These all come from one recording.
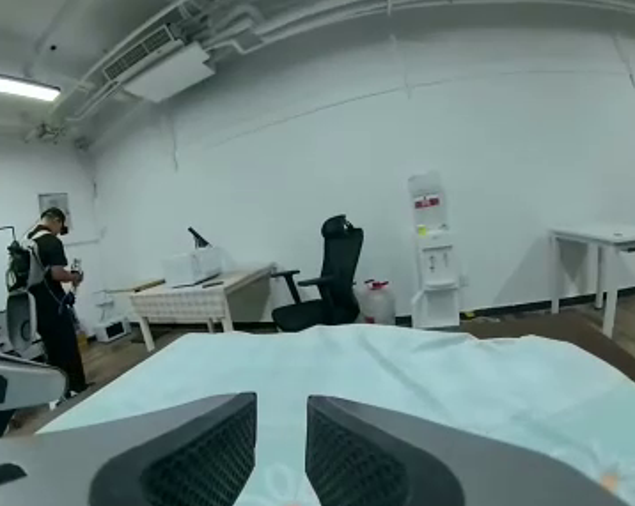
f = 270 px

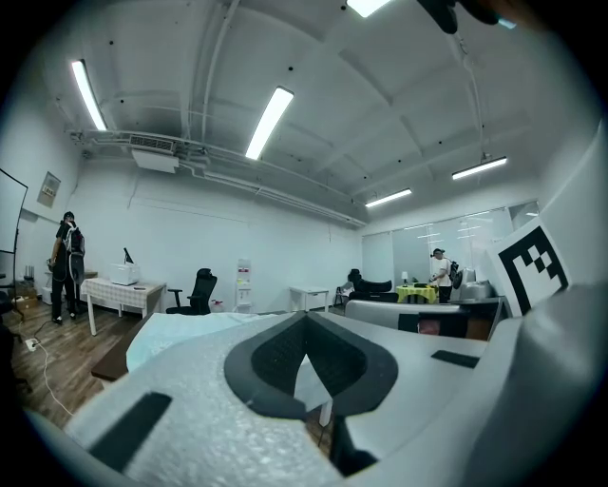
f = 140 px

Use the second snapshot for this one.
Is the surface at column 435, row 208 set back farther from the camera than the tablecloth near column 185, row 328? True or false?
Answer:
true
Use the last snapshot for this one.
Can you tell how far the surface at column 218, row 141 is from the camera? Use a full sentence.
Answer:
Judging by eye, the surface at column 218, row 141 is 2.35 meters from the camera.
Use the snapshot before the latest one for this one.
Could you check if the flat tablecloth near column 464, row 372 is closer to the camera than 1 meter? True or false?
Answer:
true
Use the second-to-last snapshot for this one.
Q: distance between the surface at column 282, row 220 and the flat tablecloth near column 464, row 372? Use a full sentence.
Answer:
Measured in 3D, the distance from the surface at column 282, row 220 to the flat tablecloth near column 464, row 372 is 2.32 meters.
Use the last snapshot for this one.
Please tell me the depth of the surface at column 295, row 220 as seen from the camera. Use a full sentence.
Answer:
The distance between the camera and the surface at column 295, row 220 comes out to 3.79 meters.
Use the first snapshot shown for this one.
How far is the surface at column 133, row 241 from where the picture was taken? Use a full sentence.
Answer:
From where the picture was taken, the surface at column 133, row 241 is about 3.15 meters away.
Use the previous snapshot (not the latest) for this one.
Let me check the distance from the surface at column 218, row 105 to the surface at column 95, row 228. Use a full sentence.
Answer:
The estimated distance from the surface at column 95, row 228 to the surface at column 218, row 105 is 2.71 meters.
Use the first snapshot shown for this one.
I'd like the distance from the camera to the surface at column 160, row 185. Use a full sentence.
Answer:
The surface at column 160, row 185 lies at roughly 2.93 meters from the camera.
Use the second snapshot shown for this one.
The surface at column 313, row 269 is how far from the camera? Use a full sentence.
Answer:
Relative to the camera, the surface at column 313, row 269 sits at a depth of 3.85 meters.
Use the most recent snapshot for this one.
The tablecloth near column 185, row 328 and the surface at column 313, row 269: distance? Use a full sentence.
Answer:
The Euclidean distance from the tablecloth near column 185, row 328 to the surface at column 313, row 269 measures 3.33 meters.
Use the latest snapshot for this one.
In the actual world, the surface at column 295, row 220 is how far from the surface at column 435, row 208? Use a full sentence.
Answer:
In the real scene, the surface at column 295, row 220 and the surface at column 435, row 208 are separated by 3.87 meters, point to point.
